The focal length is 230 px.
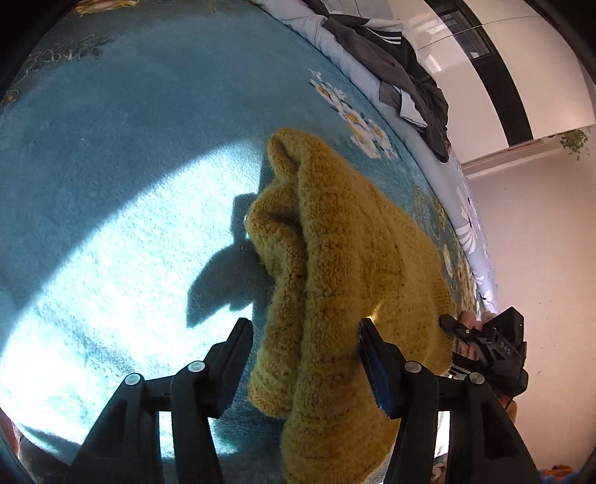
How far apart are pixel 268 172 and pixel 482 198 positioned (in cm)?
343.2

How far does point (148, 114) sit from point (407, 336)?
0.264 meters

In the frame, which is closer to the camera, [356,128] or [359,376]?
[359,376]

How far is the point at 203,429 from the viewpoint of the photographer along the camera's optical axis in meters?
0.047

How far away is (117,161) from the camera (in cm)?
9.7

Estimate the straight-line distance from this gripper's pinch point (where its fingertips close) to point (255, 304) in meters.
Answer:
0.036

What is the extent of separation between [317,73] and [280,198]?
323mm

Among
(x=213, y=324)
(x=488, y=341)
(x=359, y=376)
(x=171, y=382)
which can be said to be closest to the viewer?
(x=171, y=382)

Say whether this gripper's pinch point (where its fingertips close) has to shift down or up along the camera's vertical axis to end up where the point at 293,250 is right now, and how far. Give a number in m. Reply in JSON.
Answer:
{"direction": "up", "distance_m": 0.041}

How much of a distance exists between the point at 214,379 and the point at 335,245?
8.2 centimetres

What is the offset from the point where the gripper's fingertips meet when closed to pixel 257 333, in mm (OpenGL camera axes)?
(-29, -12, -14)

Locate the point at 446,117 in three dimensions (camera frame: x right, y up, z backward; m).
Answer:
(0.373, 0.374, -0.412)

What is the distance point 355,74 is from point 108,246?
0.505 m

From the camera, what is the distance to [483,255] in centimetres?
71.9

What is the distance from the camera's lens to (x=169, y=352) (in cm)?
10.6

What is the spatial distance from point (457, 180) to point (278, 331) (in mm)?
883

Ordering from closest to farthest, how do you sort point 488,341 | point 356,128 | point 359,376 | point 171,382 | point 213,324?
1. point 171,382
2. point 359,376
3. point 213,324
4. point 488,341
5. point 356,128

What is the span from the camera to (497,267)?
1.787 meters

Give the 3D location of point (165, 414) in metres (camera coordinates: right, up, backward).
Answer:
(-0.077, -0.086, -0.091)

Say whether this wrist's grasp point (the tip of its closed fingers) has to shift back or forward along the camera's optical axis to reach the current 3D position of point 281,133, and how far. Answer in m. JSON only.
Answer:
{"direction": "forward", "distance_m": 0.020}

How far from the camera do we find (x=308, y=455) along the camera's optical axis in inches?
3.27

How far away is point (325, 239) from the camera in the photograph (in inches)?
4.50

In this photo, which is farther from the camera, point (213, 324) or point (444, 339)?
point (444, 339)

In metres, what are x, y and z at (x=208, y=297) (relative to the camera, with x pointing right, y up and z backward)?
(-0.056, -0.021, -0.129)

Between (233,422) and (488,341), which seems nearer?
(233,422)

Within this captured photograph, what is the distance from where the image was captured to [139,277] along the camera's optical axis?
0.103m

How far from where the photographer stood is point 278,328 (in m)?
0.109
